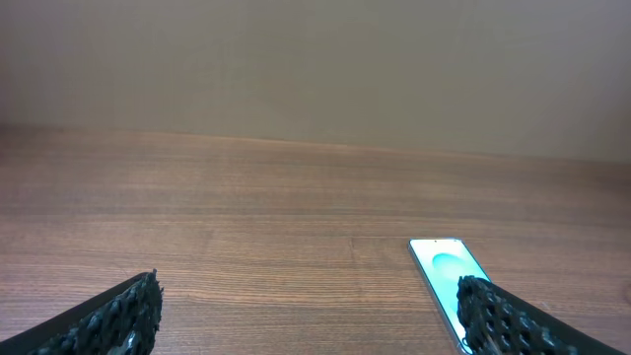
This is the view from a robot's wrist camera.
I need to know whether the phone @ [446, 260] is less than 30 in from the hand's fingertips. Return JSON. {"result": true}
